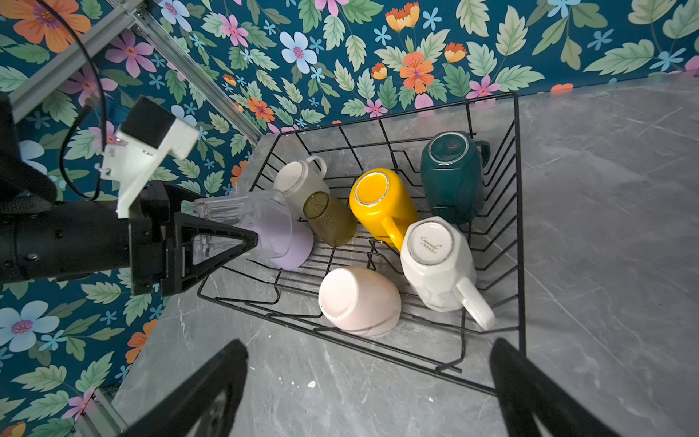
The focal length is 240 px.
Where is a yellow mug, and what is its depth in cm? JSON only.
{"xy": [382, 207], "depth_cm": 31.2}
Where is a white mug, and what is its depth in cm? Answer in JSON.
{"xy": [435, 254], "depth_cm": 24.0}
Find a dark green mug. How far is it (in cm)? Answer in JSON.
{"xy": [455, 161], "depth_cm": 27.8}
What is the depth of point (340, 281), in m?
0.279
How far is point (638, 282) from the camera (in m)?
0.269
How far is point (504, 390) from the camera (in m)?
0.082
